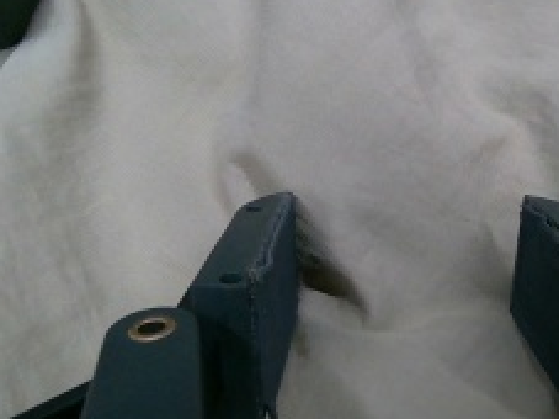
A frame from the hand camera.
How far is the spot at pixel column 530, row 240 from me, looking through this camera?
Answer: 0.081 m
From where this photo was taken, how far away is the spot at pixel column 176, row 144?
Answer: 0.113 m
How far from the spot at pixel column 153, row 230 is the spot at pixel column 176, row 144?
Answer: 0.020 m
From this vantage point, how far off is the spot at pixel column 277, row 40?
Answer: 0.122 m
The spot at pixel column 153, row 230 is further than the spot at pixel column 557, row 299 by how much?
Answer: 0.030 m
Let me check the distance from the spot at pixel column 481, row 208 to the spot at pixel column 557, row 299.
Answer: 0.025 m
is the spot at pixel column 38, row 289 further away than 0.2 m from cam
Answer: no
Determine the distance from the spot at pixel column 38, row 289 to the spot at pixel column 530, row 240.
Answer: 0.085 m
